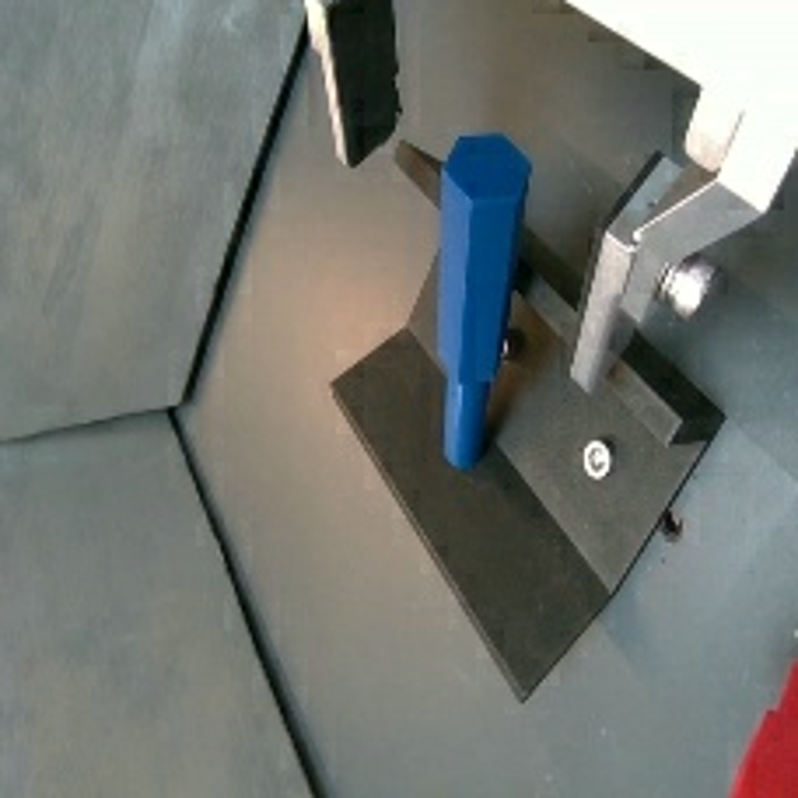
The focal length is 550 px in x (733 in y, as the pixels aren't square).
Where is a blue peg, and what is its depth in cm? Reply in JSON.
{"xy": [488, 176], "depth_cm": 13.4}
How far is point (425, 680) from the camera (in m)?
0.240
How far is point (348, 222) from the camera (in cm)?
28.7
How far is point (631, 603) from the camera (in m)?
0.186
